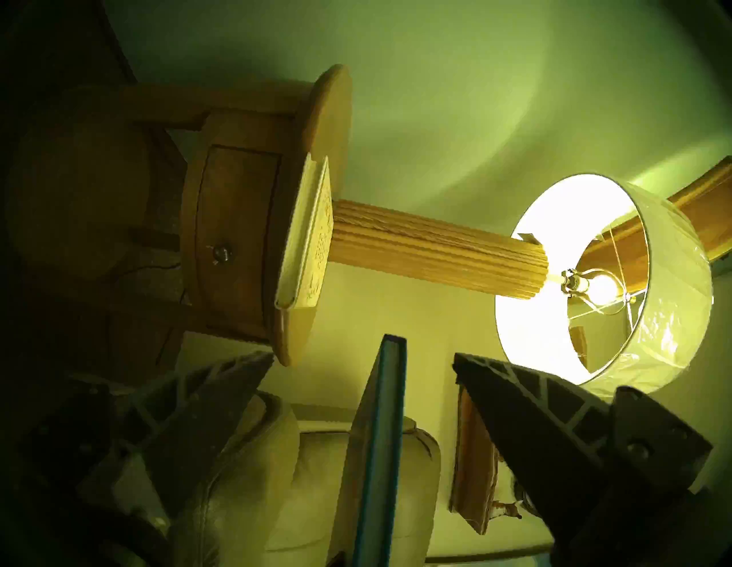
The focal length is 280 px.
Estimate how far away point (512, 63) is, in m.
0.462
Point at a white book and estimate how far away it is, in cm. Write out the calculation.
Pixel: (311, 227)
Edge pixels: (295, 308), (325, 158)
Size in the image = √((325 - 295)² + (308 - 158)²) = 153 px
Physical size ≈ 12.9 cm
Distance = focal length × physical size / size in the image = 280 × 12.9 / 153 = 23.6 cm
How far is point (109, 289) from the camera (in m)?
0.382
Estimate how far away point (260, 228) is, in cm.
27.6
